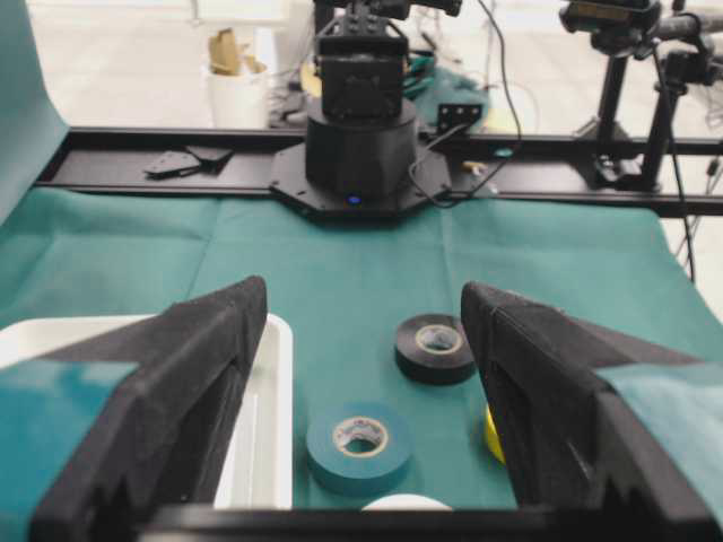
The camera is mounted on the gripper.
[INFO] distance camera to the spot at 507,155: 98.9 centimetres
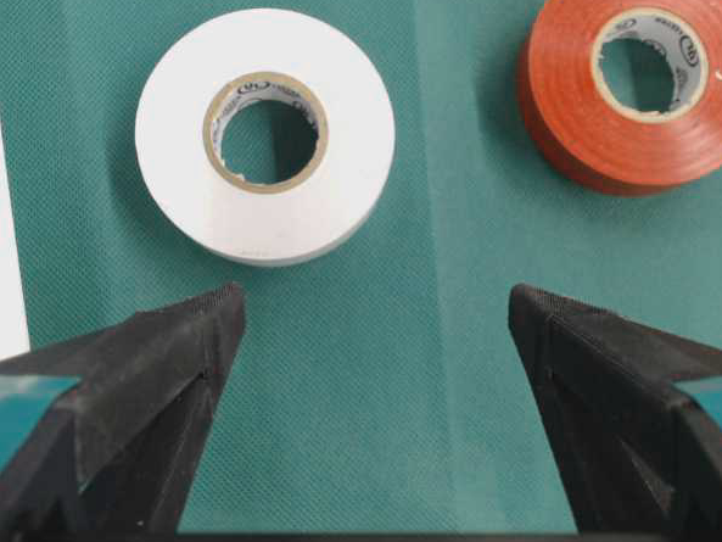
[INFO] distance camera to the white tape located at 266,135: 24.5 centimetres
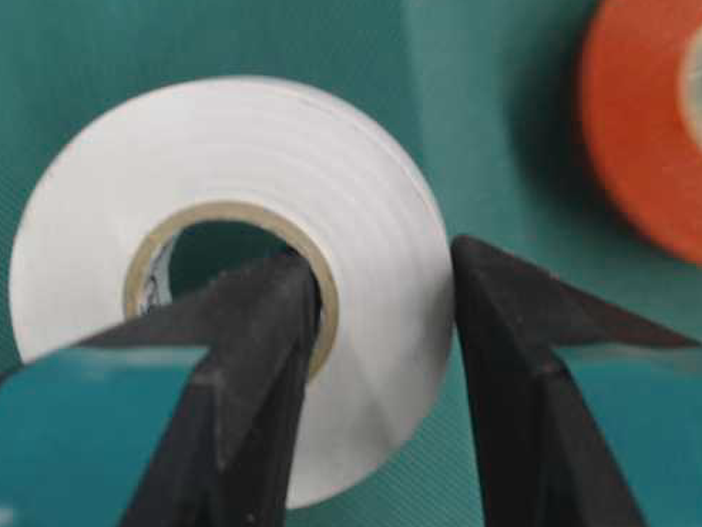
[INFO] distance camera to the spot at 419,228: 13.4 centimetres
